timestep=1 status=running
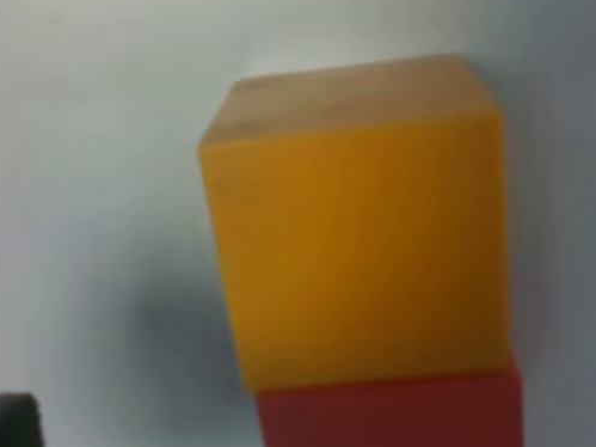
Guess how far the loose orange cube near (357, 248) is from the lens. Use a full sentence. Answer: The picture puts the loose orange cube near (357, 248) at a depth of 106 millimetres.
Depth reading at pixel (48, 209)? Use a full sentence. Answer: Pixel (48, 209) sits 148 millimetres from the camera.
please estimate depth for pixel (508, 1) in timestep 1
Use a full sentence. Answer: Pixel (508, 1) in timestep 1 lies at roughly 132 millimetres from the camera.
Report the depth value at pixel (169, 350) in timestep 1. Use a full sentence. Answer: The camera is separated from pixel (169, 350) in timestep 1 by 160 millimetres.
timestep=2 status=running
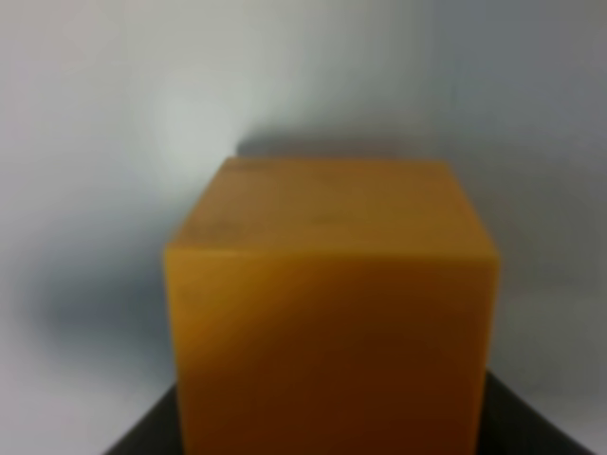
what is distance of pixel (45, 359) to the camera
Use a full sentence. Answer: The distance between the lens and pixel (45, 359) is 133 millimetres.
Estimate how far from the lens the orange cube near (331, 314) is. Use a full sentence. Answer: The z-distance from the camera to the orange cube near (331, 314) is 84 millimetres.
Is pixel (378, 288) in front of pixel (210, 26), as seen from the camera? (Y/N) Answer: Y
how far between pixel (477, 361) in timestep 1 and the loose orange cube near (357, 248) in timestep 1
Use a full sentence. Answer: As the crow flies, pixel (477, 361) in timestep 1 to the loose orange cube near (357, 248) in timestep 1 is 27 millimetres.
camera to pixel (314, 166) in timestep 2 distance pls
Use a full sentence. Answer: Pixel (314, 166) in timestep 2 lies at roughly 110 millimetres from the camera.
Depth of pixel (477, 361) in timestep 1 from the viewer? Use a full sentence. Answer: Pixel (477, 361) in timestep 1 appears at a camera distance of 114 millimetres.
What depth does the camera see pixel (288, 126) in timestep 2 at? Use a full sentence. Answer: Pixel (288, 126) in timestep 2 is at a depth of 116 millimetres.
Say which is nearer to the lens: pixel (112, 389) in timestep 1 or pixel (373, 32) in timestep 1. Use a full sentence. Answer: Pixel (112, 389) in timestep 1 and pixel (373, 32) in timestep 1 differ in depth, and the closer of them is pixel (373, 32) in timestep 1.
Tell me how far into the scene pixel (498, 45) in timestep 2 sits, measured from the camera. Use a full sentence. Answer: Pixel (498, 45) in timestep 2 has a depth from the camera of 108 millimetres.
